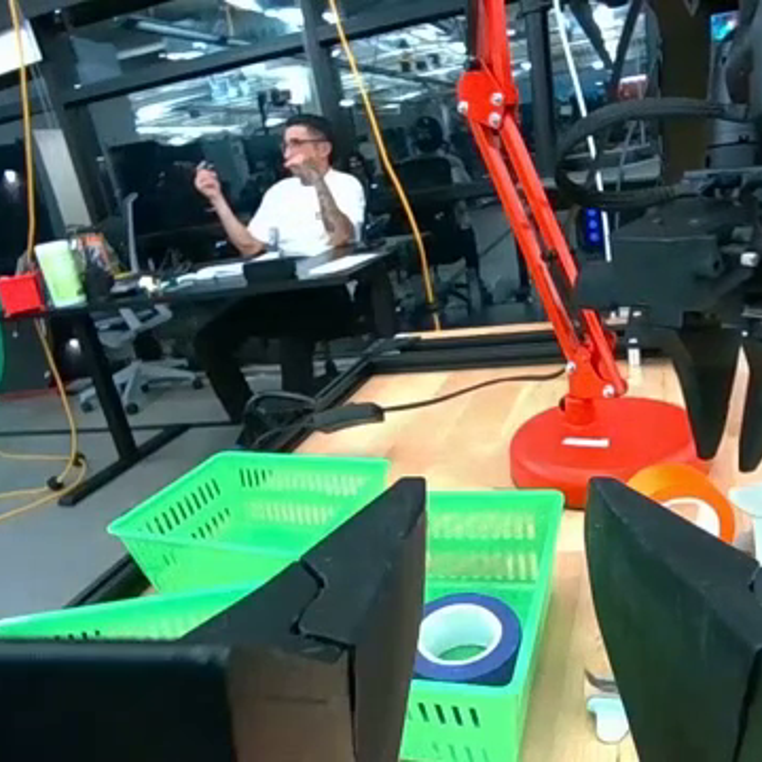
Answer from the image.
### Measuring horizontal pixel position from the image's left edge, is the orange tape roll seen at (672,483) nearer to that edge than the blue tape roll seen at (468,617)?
No

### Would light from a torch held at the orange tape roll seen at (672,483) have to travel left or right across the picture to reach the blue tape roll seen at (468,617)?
Left

